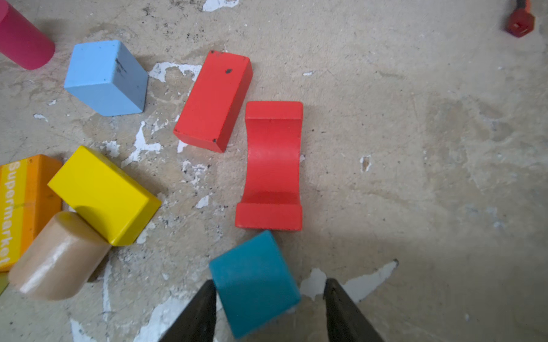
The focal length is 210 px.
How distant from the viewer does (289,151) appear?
11.9cm

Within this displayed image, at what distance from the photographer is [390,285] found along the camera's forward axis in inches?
4.18

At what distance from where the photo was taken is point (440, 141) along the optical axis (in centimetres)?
12.8

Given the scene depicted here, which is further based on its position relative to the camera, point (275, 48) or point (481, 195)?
point (275, 48)

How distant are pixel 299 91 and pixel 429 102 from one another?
8.3 centimetres

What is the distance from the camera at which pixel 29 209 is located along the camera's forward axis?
11.3cm

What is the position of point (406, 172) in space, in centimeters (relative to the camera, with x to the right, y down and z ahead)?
(7.8, 0.1, 12.3)

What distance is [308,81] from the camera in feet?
0.474

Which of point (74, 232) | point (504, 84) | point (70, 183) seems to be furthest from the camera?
point (504, 84)

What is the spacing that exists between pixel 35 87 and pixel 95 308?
0.163 meters

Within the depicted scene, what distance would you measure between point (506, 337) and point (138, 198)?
19.4 cm

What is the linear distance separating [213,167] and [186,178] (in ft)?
0.059

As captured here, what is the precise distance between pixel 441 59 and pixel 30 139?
11.48 inches

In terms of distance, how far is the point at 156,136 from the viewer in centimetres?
13.8

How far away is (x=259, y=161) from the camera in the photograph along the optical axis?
0.396 feet

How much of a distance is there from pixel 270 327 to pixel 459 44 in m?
0.210

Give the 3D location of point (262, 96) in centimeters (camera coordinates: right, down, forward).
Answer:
(-0.8, -4.8, 14.3)

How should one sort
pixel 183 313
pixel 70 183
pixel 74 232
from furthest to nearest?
pixel 70 183
pixel 74 232
pixel 183 313

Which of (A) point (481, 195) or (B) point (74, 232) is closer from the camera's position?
(B) point (74, 232)

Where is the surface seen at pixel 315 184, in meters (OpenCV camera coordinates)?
(0.025, 0.007, 0.123)

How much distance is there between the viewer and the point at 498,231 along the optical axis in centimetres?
11.2

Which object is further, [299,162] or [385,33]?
[385,33]

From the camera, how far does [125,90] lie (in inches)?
5.02
